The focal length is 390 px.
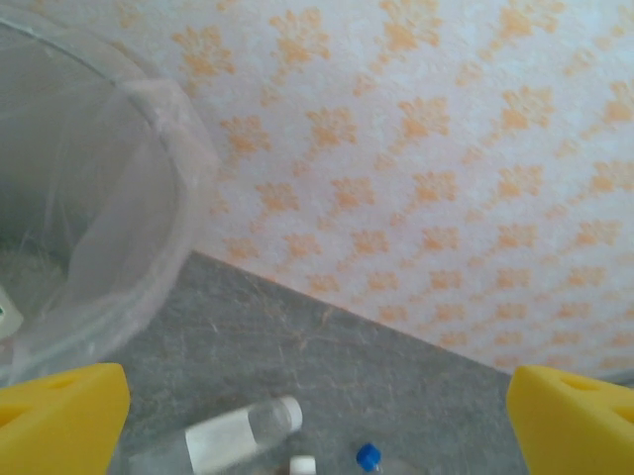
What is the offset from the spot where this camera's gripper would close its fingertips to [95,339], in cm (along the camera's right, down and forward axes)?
(-11.4, 1.8, 10.8)

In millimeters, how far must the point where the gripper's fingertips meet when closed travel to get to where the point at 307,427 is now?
480

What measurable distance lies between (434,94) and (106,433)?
1.232 feet

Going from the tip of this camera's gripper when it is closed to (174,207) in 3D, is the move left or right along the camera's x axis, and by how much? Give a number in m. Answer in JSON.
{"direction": "left", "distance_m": 0.094}

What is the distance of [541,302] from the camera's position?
606mm

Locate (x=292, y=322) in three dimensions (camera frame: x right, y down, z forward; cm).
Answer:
(-3.0, 12.9, 59.9)

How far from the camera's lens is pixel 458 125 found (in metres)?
0.39

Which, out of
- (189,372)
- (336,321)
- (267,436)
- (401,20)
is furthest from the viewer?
(336,321)

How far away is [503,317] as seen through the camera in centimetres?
64.8

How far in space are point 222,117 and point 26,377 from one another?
30.9 centimetres

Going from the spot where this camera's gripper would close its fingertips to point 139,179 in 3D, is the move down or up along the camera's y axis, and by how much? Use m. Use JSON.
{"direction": "up", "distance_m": 0.080}

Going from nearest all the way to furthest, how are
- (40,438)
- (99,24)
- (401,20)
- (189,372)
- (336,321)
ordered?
1. (40,438)
2. (401,20)
3. (99,24)
4. (189,372)
5. (336,321)

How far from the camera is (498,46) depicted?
333 mm

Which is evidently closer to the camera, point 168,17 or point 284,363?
point 168,17

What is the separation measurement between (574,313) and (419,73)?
19.55 inches

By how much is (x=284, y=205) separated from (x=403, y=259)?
7.54 inches

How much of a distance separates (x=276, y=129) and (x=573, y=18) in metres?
0.28

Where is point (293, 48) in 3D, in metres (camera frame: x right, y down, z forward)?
(-0.017, -0.172, 0.352)

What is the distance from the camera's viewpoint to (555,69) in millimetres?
342

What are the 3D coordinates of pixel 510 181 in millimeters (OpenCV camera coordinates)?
(224, -64, 438)

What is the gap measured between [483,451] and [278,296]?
0.44 m

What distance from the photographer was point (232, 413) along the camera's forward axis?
44.3cm

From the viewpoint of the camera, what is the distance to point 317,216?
1.676 ft

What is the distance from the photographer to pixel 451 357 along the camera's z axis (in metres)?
0.74

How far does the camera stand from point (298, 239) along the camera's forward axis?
1.805ft

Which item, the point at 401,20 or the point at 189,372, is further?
the point at 189,372

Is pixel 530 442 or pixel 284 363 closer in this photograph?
pixel 530 442
